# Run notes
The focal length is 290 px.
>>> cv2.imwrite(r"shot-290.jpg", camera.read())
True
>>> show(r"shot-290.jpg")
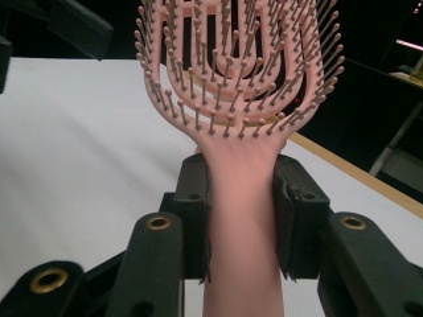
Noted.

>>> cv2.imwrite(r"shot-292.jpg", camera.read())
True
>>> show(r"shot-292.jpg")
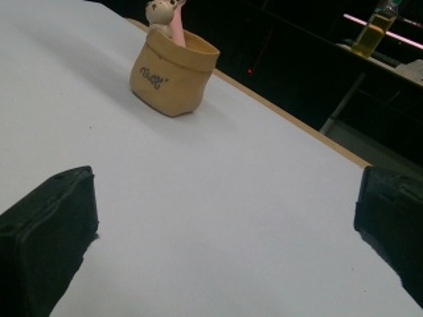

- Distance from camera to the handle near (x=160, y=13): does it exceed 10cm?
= yes
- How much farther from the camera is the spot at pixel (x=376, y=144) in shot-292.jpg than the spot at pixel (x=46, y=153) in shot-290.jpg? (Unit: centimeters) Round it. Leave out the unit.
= 132
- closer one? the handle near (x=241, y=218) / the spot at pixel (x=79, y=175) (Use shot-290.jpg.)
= handle near (x=241, y=218)
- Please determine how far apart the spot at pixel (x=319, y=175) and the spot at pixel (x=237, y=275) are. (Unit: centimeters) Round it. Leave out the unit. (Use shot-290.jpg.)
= 34
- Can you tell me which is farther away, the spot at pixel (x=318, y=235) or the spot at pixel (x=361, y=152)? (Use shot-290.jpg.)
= spot at pixel (x=361, y=152)
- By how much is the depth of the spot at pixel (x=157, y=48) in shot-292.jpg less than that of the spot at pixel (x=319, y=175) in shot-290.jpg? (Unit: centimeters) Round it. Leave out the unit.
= 11
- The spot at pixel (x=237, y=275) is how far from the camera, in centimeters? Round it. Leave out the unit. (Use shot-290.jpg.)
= 8
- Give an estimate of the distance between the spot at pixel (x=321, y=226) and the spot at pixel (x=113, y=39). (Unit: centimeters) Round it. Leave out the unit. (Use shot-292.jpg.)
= 41
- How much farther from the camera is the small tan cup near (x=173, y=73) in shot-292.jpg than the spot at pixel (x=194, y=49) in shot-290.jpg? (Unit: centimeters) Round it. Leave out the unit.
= 20
